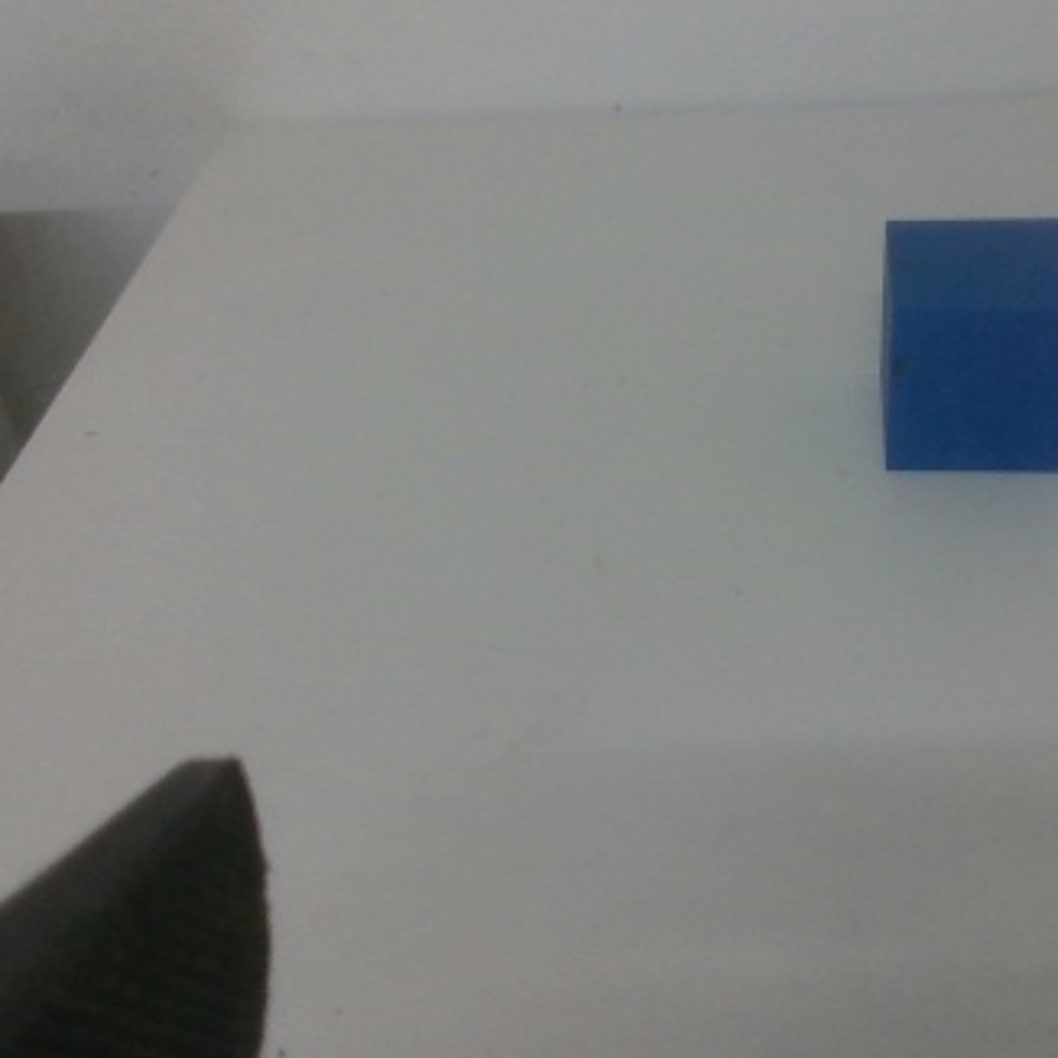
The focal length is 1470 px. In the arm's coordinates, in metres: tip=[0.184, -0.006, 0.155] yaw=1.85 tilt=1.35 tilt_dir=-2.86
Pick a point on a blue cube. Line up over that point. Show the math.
Blue cube: at (988, 293)
Where the gripper would land: below the picture
Offset right in the picture ≈ 0.071 m
Offset up in the picture ≈ 0.237 m
Picture right, in the arm's axes = (cos(yaw), sin(yaw)) = (cos(1.85), sin(1.85)) = (-0.276, 0.961)
Picture up, in the arm's axes = (-sin(yaw), cos(yaw)) = (-0.961, -0.276)
Move = offset right × picture right + offset up × picture up = 0.071 × (-0.276, 0.961) + 0.237 × (-0.961, -0.276) = (-0.247, 0.003) m
New position = tip + move = (0.184, -0.006) + (-0.247, 0.003) = (-0.063, -0.003) m
Length of the move = √((-0.247)² + 0.003²) = 0.247 m
Lined up already (within 0.02 m)? 0.247 ≥ 0.02, so no
